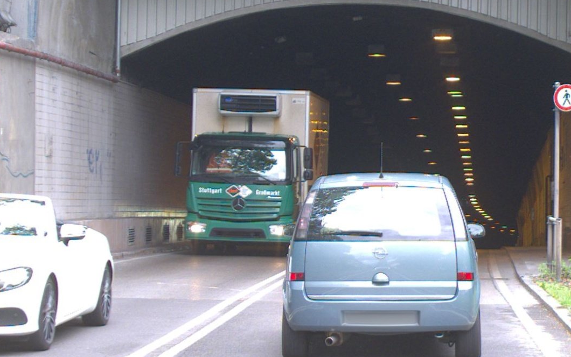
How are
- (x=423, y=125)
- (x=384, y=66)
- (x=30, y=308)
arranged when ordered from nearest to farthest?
1. (x=30, y=308)
2. (x=384, y=66)
3. (x=423, y=125)

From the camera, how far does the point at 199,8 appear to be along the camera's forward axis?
128 ft

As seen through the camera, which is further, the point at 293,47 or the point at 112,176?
the point at 293,47

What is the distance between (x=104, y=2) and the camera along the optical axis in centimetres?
3689

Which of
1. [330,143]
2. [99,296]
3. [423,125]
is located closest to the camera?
[99,296]

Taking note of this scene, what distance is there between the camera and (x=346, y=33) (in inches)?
1803

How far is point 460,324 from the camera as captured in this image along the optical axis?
14470 mm

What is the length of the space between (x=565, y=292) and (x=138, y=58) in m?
17.1

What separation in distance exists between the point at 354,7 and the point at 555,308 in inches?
687

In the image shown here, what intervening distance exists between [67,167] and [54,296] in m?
17.4

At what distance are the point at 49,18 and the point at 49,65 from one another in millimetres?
880

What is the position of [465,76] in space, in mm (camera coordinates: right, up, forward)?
(5110, 2895, 52373)

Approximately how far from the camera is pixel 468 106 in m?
64.6

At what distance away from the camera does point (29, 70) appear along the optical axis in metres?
31.0

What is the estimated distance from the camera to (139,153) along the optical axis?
40386 mm

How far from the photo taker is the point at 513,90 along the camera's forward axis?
56158 millimetres

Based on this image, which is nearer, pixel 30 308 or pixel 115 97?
pixel 30 308

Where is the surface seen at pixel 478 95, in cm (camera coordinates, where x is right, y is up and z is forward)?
(633, 273, 6056)

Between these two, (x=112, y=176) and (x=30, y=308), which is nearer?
(x=30, y=308)

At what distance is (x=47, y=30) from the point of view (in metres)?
32.7

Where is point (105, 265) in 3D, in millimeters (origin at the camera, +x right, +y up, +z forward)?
(-1768, -852, 18257)

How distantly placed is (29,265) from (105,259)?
6.09 ft

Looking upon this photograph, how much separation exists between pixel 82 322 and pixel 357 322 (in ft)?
12.9
